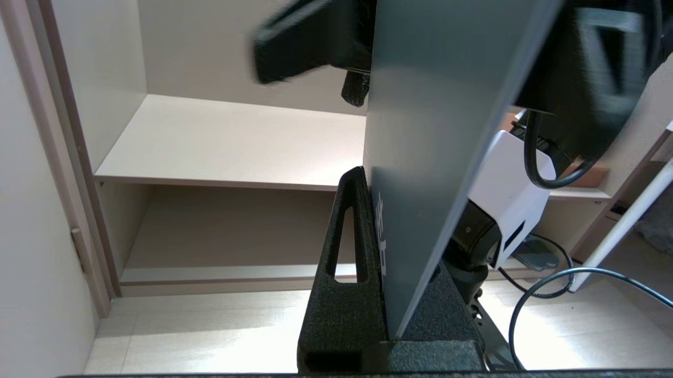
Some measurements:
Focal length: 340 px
(1) How far does the camera sit from the spot at pixel x=31, y=35, in centimeters?
Solution: 50.4
(2) Check if the spot at pixel x=197, y=191 is closer to camera than the spot at pixel x=218, y=76.
Solution: no
(3) Can you estimate how far the spot at pixel x=139, y=241 is from the spot at pixel x=634, y=211, in centimeters?
Solution: 164.5
(4) I'm wondering how far the spot at pixel x=218, y=76 is from the spot at pixel x=197, y=191. In centimeters, please.
Solution: 41.0
(5) So how far is the spot at pixel x=316, y=119 from the spot at pixel x=31, y=35, in centimeters?
Solution: 74.0
